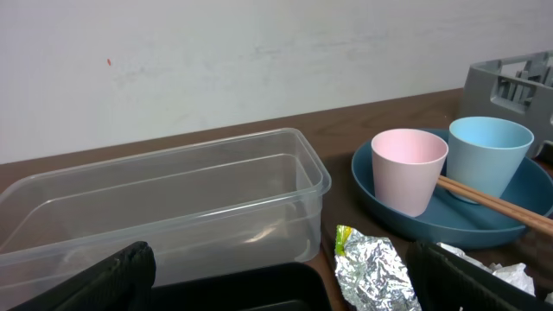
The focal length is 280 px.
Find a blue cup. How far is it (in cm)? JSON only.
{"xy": [475, 150], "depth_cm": 28.3}
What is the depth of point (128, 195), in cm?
33.7
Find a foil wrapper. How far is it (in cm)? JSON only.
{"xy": [371, 269], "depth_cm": 24.1}
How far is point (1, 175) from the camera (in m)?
0.522
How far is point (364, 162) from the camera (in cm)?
36.8
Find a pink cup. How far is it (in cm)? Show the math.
Location: (409, 150)
Opposite edges: (388, 205), (416, 129)
Span in pixels = √((416 − 388)² + (205 − 129)²) = 81 px
Physical span ≈ 9.3 cm
Depth = focal length × physical span / span in pixels = 280 × 9.3 / 81 = 32.1 cm
